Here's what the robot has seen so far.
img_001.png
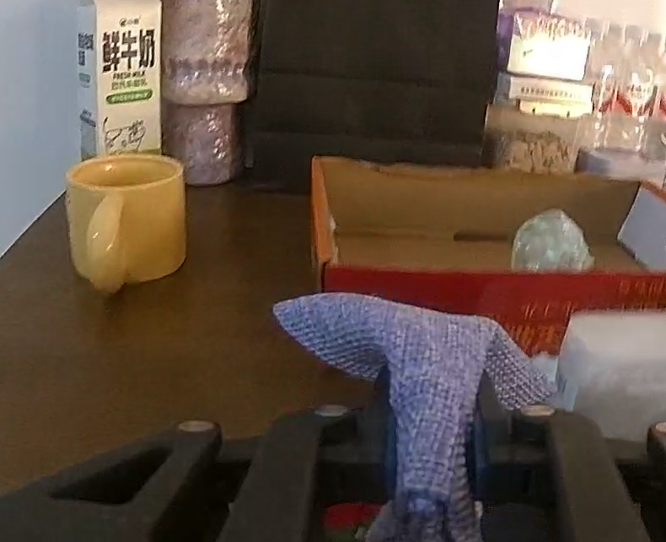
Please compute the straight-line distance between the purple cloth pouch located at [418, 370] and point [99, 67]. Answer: 55.9cm
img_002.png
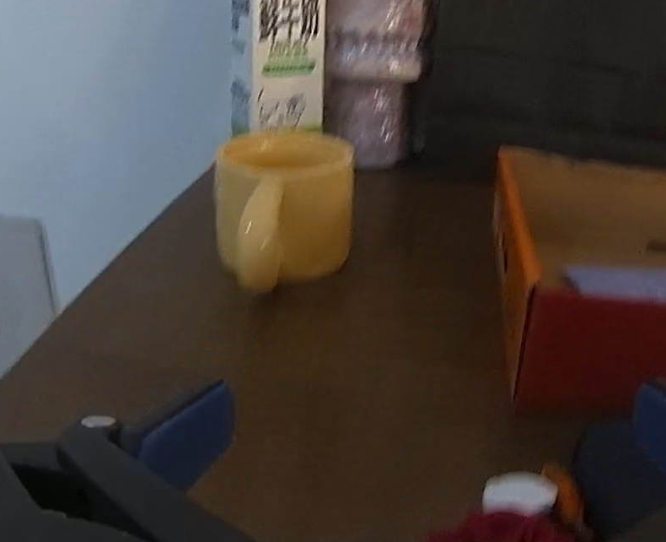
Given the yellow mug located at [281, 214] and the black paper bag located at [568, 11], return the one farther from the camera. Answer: The black paper bag
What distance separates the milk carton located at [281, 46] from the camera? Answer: 55.0cm
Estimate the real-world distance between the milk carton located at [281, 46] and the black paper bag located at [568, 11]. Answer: 27.7cm
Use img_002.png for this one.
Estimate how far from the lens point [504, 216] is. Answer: 39.0cm
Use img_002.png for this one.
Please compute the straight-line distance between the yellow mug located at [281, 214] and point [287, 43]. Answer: 23.0cm
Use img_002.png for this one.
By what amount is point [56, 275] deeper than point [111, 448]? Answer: 84.8cm
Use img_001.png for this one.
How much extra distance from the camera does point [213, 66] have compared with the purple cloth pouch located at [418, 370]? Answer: 51.6cm
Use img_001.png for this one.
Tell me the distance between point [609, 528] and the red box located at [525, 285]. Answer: 30.9cm
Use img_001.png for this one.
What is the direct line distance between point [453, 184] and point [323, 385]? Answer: 27.6cm
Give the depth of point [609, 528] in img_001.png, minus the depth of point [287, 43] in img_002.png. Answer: -48.7cm
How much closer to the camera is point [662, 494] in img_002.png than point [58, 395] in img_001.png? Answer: 12.7cm
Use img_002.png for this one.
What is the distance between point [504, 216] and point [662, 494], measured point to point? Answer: 21.7cm
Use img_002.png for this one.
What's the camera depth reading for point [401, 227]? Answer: 51.6cm
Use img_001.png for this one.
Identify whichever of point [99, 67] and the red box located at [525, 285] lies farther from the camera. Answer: Point [99, 67]
